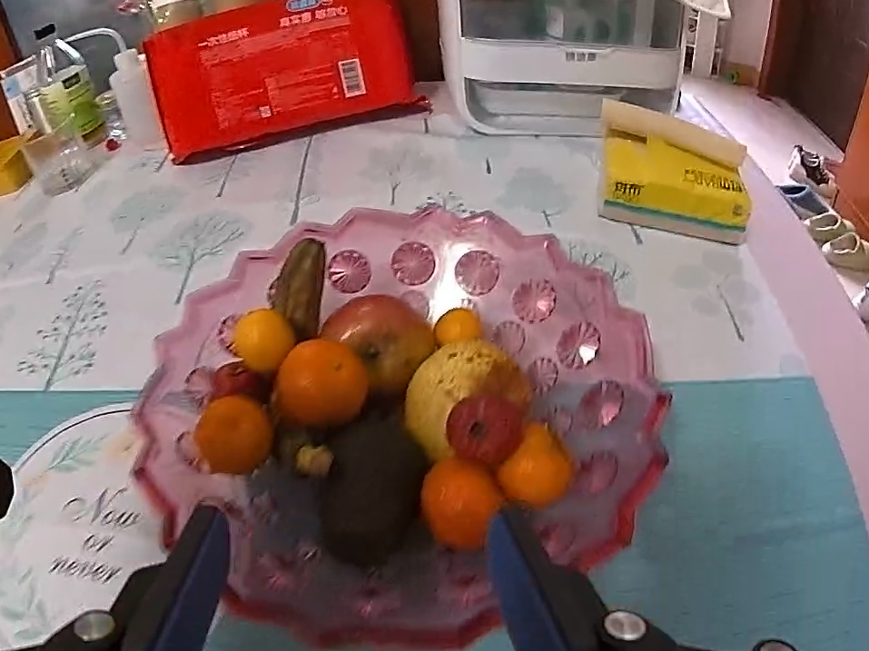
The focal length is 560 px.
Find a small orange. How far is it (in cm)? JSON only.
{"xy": [236, 429], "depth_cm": 26.9}
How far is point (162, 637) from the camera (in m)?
0.08
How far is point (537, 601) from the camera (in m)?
0.09
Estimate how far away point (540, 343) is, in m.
0.32
